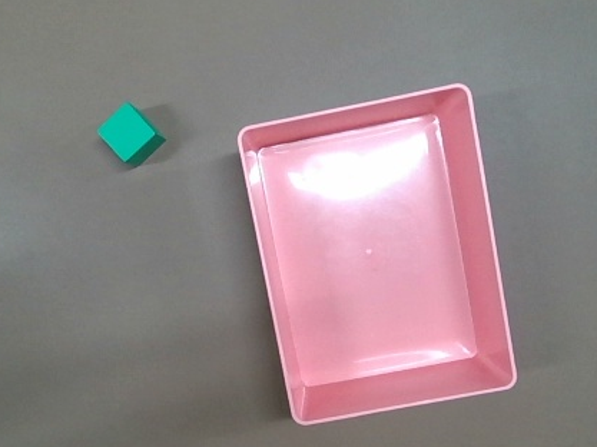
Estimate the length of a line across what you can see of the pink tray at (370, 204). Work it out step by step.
Real size ≈ 25.3 cm
Opposite edges: (266, 278), (492, 234)
Size in the image = √((492 - 266)² + (278 - 234)²) = 230 px
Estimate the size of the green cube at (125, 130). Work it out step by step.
Real size ≈ 5.9 cm
Opposite edges: (111, 116), (149, 154)
Size in the image = √((149 - 111)² + (154 - 116)²) = 54 px
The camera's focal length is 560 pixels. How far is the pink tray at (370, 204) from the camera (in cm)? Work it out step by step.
Depth = focal length × real size / size in the image = 560 × 25.3 / 230 = 61.6 cm
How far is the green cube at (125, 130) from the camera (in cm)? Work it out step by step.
Depth = focal length × real size / size in the image = 560 × 5.9 / 54 = 61.2 cm
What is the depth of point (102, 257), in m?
0.685
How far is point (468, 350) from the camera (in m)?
0.677
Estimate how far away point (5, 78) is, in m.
0.668
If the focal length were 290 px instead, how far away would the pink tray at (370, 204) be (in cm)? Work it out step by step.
Depth = focal length × real size / size in the image = 290 × 25.3 / 230 = 31.9 cm
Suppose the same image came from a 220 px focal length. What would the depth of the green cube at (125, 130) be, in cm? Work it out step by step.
Depth = focal length × real size / size in the image = 220 × 5.9 / 54 = 24.0 cm
